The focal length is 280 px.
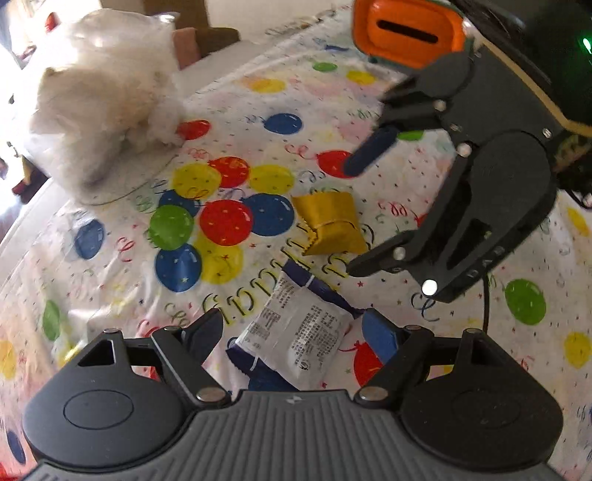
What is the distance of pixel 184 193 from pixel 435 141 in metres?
0.278

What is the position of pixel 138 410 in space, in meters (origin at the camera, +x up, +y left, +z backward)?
(-0.039, 0.036, -0.050)

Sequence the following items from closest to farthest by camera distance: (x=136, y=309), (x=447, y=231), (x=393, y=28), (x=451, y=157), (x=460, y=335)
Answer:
(x=447, y=231)
(x=460, y=335)
(x=136, y=309)
(x=451, y=157)
(x=393, y=28)

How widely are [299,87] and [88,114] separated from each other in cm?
27.2

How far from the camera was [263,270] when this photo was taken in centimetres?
20.7

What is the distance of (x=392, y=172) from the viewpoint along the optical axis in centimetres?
25.0

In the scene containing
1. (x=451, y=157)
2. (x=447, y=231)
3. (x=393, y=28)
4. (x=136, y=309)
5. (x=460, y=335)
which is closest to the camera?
(x=447, y=231)

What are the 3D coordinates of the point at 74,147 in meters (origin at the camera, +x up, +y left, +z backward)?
(0.101, 0.220, -0.201)

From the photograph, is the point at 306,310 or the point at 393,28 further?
the point at 393,28

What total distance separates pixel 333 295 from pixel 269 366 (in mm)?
63

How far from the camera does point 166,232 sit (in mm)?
229

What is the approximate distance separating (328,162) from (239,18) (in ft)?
2.950

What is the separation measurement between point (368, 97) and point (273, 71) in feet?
0.519

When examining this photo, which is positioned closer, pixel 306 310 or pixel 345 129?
pixel 306 310

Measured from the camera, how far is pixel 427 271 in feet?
0.405

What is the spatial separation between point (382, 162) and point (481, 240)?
6.86 inches

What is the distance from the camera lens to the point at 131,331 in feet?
0.609

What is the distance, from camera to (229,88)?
348 millimetres

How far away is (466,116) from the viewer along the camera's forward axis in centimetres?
11.3

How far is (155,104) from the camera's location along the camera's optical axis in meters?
0.226

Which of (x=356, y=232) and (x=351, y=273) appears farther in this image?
(x=356, y=232)

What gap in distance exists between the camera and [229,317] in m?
0.190

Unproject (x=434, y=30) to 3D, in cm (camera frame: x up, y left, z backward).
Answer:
(30.9, -20.2, -26.6)
